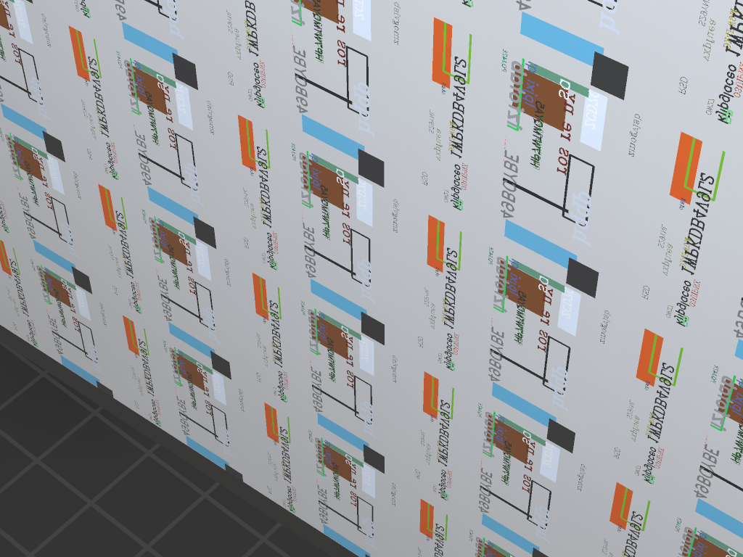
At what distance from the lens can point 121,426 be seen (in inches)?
25.94

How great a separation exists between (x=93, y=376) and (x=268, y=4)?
0.669 feet

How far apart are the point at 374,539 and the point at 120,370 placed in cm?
9.7

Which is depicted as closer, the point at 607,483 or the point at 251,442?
the point at 607,483

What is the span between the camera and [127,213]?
0.42 meters

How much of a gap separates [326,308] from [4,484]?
0.29 meters

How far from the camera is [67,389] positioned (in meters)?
0.67

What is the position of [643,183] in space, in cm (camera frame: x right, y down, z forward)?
(5.0, -1.7, 29.4)

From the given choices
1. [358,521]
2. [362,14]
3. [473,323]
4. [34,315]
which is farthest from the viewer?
[34,315]

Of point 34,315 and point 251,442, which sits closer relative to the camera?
point 251,442

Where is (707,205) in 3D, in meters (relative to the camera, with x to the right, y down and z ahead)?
(0.060, -0.013, 0.287)

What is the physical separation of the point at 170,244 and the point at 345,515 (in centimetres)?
9.4

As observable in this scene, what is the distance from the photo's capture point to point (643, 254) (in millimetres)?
306

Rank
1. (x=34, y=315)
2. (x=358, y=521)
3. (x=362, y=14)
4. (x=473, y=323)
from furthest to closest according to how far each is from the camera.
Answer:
1. (x=34, y=315)
2. (x=358, y=521)
3. (x=473, y=323)
4. (x=362, y=14)

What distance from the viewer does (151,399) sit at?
48.6 cm

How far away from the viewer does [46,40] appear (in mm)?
395

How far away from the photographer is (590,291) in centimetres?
32.3

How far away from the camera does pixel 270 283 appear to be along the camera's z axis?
0.40m

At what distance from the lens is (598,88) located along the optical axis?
286mm

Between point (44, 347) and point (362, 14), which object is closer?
point (362, 14)

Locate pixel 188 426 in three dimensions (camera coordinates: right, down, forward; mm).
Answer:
(-55, 44, 481)

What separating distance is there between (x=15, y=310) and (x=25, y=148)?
87 mm

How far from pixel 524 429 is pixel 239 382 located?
103mm
